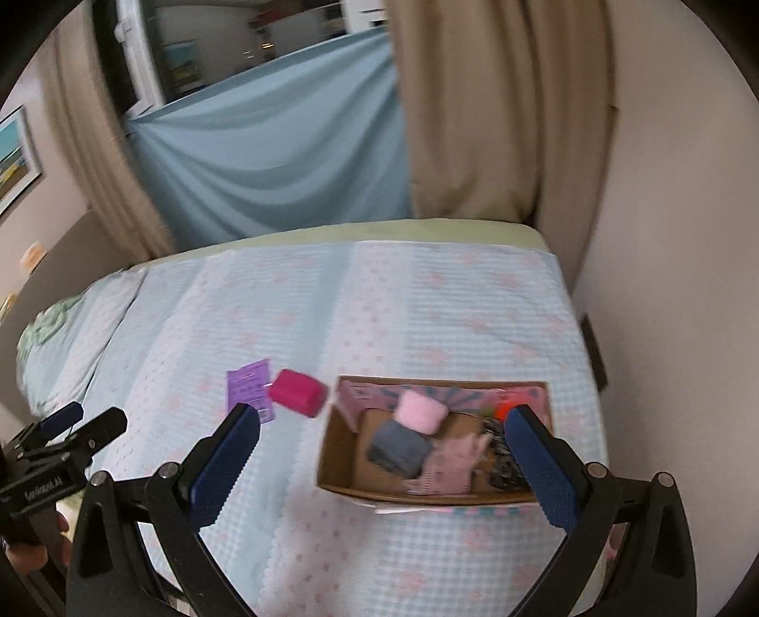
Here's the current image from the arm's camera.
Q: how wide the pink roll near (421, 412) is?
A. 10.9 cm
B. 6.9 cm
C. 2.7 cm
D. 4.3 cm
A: B
